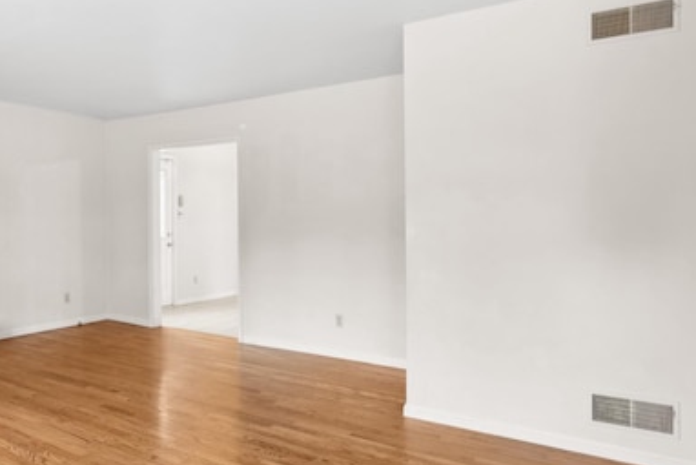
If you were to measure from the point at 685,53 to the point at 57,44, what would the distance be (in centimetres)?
364

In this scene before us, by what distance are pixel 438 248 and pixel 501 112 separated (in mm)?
833

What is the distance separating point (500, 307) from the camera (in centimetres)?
324

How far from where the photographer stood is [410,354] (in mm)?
3497

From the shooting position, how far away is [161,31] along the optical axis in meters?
3.50

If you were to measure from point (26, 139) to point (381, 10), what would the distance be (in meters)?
4.15

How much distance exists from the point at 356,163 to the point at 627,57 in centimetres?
233

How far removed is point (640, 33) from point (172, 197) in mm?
6201

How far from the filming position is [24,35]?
3.43 meters

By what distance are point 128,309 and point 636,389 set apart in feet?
17.1

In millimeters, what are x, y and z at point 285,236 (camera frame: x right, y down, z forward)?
(-612, 39, 5248)

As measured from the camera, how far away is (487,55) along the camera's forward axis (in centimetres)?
328

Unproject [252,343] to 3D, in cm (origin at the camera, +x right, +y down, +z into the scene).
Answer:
(-95, 109, 536)

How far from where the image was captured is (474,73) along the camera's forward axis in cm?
331

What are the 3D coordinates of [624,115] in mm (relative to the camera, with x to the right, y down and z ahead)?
(1330, -567, 2985)

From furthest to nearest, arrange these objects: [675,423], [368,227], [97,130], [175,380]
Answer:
1. [97,130]
2. [368,227]
3. [175,380]
4. [675,423]

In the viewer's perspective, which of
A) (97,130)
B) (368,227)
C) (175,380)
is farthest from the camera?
(97,130)

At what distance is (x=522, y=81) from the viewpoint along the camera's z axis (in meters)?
3.19

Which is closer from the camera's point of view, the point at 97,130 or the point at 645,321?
the point at 645,321

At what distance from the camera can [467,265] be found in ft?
10.9

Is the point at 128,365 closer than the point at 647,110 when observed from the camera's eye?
No

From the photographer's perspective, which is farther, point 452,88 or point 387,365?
point 387,365

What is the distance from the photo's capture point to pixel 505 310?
3227 millimetres
